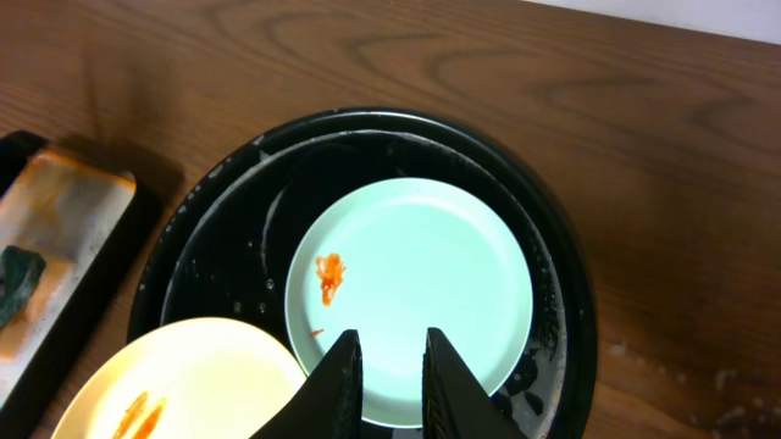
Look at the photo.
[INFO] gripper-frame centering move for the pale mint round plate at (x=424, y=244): 2.8 cm right; 8.2 cm down
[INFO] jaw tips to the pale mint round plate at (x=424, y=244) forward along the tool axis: 21.2 cm
